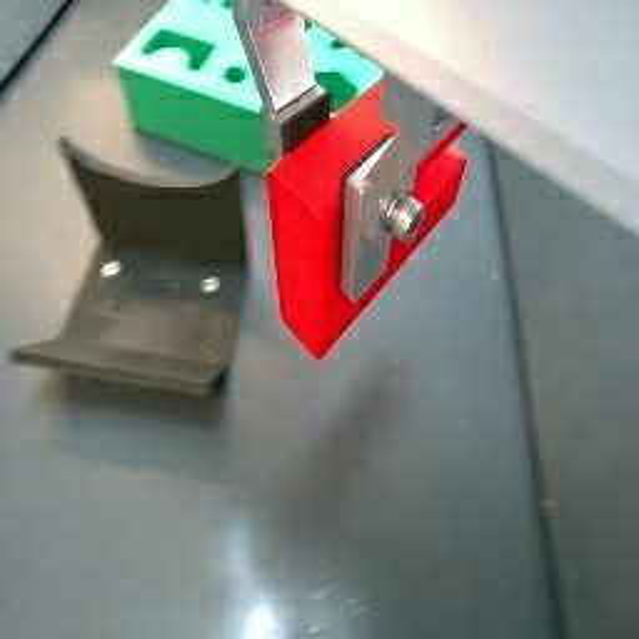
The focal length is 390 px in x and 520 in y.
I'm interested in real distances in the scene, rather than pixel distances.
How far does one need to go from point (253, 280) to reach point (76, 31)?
35.4 centimetres

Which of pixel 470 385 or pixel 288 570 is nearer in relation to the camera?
pixel 288 570

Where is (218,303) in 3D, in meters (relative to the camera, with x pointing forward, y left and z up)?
(0.284, 0.068, 0.009)

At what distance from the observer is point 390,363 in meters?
0.276

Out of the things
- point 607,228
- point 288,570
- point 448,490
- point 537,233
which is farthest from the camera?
point 537,233

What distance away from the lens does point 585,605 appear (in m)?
0.199

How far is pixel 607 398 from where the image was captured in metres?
0.225

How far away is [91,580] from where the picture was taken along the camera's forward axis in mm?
210

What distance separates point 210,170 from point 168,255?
0.087 metres

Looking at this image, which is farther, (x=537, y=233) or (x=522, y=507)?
(x=537, y=233)

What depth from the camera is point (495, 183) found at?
363mm

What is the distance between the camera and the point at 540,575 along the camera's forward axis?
0.220 m

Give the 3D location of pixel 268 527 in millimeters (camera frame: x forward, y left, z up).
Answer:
(226, 25, -91)

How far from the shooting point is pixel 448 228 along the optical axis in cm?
33.5

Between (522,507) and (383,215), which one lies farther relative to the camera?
(522,507)

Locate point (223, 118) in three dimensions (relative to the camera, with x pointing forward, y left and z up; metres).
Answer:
(0.330, 0.075, 0.128)

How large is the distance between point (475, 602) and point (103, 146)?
0.403m

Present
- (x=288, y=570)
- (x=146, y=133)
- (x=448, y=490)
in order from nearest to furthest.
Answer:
(x=288, y=570)
(x=448, y=490)
(x=146, y=133)

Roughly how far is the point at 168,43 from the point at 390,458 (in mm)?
348

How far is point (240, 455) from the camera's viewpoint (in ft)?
0.798

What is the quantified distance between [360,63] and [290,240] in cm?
26.9

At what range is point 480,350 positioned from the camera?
28.4cm

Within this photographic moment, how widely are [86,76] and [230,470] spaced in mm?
368
